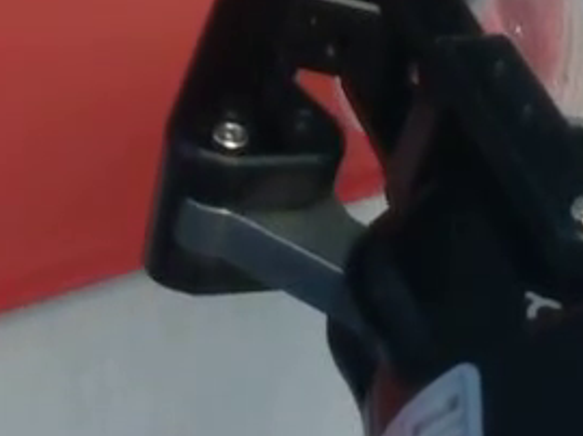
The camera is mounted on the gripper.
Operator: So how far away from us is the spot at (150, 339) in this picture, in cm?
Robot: 49.5cm
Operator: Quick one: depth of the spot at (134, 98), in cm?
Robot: 47.5cm
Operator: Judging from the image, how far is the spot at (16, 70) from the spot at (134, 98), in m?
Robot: 0.042m
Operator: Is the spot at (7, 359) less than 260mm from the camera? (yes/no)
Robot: no
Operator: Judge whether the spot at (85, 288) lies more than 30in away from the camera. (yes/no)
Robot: no
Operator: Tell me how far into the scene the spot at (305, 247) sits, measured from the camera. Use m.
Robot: 0.162m
